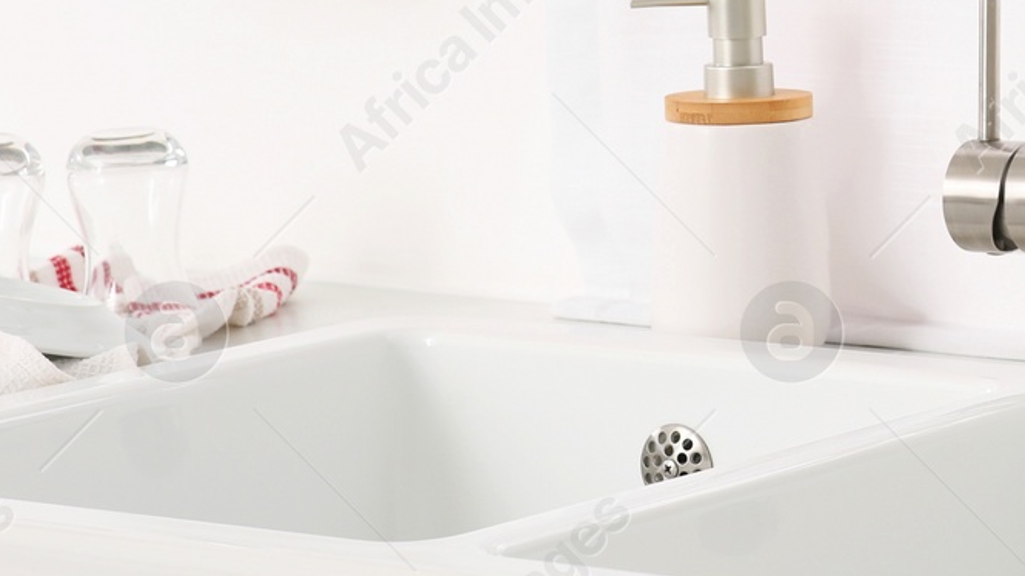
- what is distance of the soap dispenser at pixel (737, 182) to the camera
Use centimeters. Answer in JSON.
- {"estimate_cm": 186.7}
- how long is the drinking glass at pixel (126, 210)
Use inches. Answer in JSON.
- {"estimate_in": 3.2}
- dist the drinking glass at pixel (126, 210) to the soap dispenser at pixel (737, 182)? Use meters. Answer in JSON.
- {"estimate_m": 0.338}
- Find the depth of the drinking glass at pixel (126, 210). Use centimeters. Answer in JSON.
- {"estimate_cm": 201.0}
